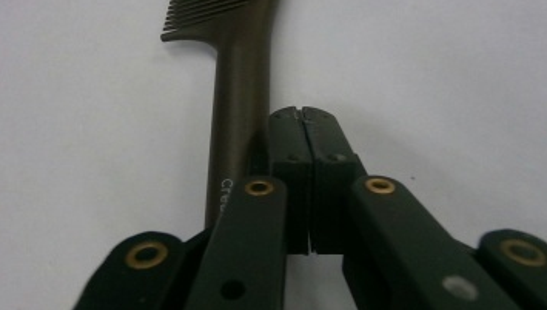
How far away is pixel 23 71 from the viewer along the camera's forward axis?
153mm

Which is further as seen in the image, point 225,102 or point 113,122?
point 113,122

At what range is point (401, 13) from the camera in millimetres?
116

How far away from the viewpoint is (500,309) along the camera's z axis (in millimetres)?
45

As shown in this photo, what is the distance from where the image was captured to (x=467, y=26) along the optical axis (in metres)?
0.11

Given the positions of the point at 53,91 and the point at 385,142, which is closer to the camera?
the point at 385,142

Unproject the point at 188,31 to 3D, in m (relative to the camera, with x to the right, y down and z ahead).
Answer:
(-0.033, -0.047, 0.127)

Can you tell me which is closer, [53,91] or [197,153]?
[197,153]

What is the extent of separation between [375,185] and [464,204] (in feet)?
0.13

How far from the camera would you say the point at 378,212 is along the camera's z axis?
0.213ft

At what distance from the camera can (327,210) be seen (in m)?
0.08

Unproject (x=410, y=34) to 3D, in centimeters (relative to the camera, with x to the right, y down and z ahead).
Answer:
(4.7, -4.1, 11.3)

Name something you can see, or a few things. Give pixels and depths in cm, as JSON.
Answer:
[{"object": "comb handle", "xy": [242, 97], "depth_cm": 10.5}]

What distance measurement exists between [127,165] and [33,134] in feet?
0.17

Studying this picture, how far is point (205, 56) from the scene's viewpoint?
0.13 meters

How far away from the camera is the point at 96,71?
0.467 ft

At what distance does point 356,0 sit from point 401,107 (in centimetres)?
4.5

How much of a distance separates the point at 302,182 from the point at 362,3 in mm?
80
